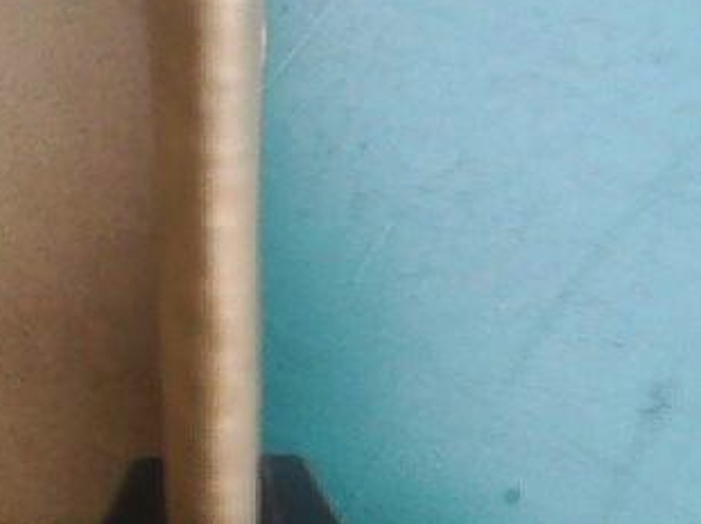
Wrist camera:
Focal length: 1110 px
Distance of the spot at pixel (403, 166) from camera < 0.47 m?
Yes.
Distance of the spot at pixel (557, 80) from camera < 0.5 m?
Yes.
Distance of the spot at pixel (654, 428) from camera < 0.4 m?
Yes.
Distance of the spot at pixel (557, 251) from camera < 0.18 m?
No.
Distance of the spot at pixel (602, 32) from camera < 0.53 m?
Yes.
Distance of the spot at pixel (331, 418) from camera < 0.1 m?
No.
